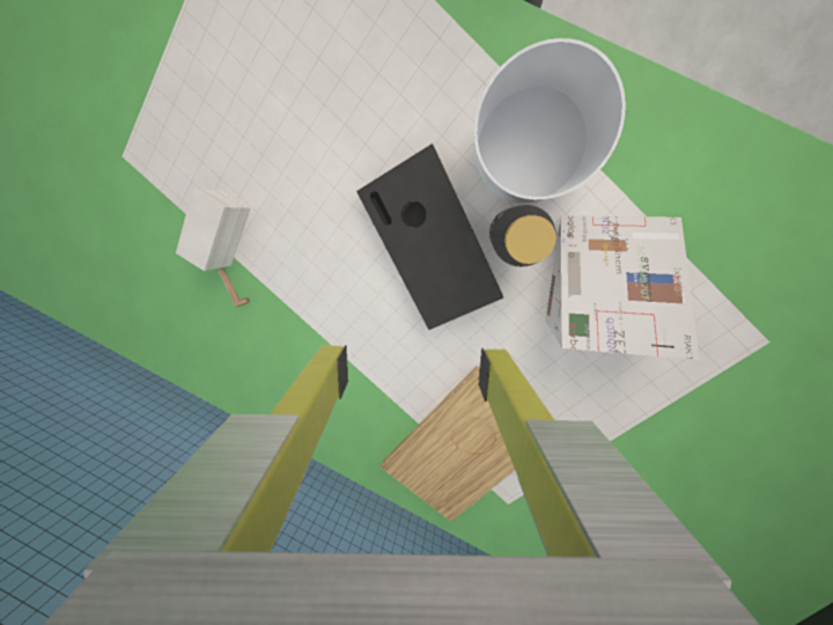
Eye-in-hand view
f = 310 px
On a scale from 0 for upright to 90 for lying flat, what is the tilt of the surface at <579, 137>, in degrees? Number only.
89

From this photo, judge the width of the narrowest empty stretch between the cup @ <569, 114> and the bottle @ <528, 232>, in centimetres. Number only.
0.4

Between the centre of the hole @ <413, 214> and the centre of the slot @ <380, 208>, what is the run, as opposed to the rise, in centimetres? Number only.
3.4

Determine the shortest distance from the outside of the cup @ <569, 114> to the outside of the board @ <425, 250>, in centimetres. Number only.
2.7

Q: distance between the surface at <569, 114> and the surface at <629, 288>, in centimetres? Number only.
16.0

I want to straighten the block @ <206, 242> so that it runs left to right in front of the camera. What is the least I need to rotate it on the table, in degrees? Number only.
60

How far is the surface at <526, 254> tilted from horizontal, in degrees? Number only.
0

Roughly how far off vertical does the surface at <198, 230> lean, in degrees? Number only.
90

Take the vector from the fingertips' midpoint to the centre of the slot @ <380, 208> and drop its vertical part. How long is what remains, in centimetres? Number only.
11.0

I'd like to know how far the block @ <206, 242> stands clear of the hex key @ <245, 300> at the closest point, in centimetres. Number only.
0.8

